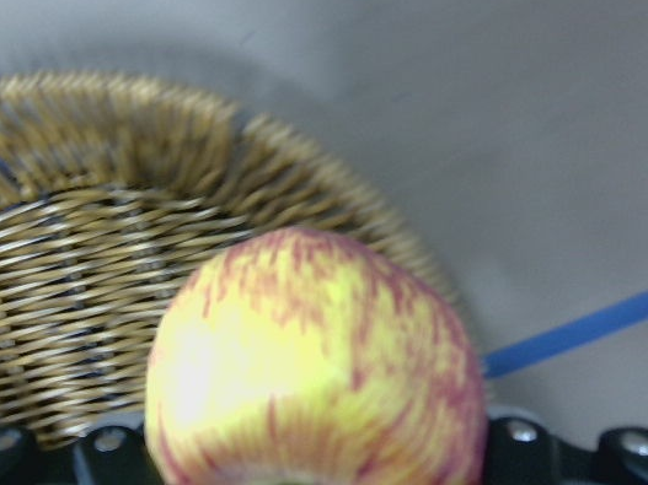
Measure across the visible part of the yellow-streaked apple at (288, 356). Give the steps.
Actual size ≈ 6.7 cm
Opposite edges: (149, 356), (477, 356)
Apparent size = 477 - 149 = 328 px
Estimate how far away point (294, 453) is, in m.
0.099
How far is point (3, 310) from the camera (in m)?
0.209
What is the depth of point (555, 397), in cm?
20.7
